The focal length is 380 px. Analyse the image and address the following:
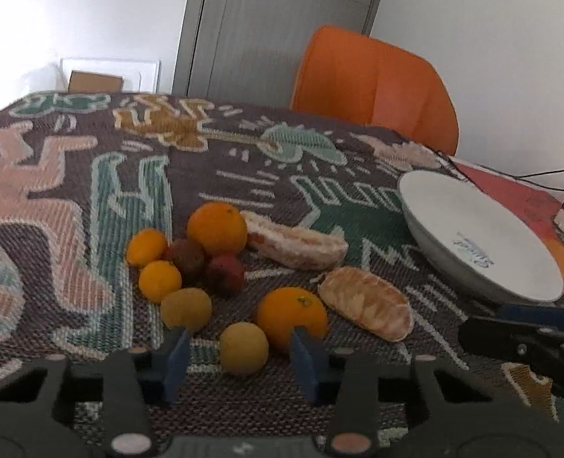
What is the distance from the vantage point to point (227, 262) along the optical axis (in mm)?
220

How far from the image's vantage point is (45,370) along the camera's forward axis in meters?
0.076

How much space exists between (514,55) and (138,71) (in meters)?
1.489

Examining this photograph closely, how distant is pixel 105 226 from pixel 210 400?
0.471 feet

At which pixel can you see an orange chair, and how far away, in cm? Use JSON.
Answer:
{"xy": [375, 85], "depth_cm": 86.5}

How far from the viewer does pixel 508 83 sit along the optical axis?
3.161ft

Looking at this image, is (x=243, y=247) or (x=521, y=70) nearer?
(x=243, y=247)

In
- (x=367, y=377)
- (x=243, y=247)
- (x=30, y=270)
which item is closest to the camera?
(x=367, y=377)

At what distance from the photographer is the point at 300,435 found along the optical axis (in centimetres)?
16.1

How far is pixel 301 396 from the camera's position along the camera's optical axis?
0.587ft

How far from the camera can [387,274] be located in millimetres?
286

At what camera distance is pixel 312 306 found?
0.196 m

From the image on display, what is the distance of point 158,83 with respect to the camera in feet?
5.102

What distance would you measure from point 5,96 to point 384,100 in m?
1.588

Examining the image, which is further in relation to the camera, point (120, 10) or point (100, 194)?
point (120, 10)

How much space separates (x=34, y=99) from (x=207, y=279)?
402 millimetres

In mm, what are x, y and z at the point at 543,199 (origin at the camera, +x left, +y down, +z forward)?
(-609, -75, 712)

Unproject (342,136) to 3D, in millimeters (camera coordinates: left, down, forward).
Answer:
(-86, -128, 507)
